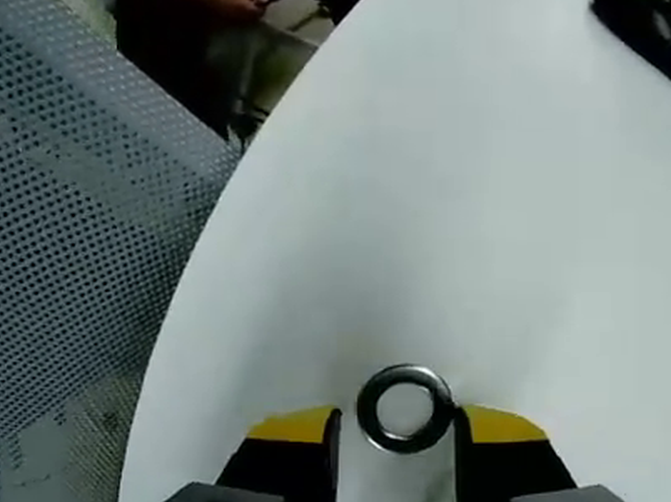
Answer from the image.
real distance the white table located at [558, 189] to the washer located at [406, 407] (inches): 4.5
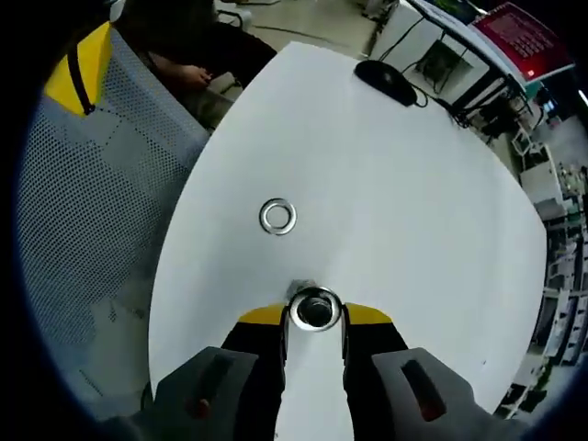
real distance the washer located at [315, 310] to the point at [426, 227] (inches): 7.3
